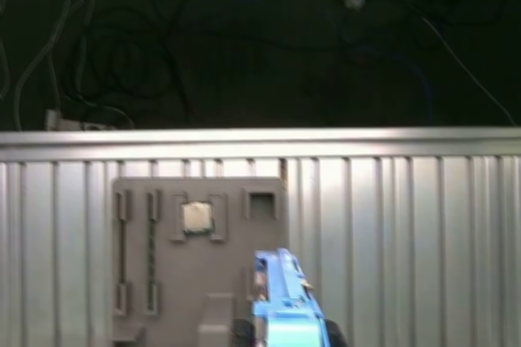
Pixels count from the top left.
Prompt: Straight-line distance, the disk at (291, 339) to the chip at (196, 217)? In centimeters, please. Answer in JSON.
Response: {"answer_cm": 35.6}

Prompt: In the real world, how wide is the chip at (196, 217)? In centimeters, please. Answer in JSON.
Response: {"answer_cm": 3.5}

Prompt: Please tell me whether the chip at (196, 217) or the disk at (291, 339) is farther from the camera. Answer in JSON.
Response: {"answer": "chip"}

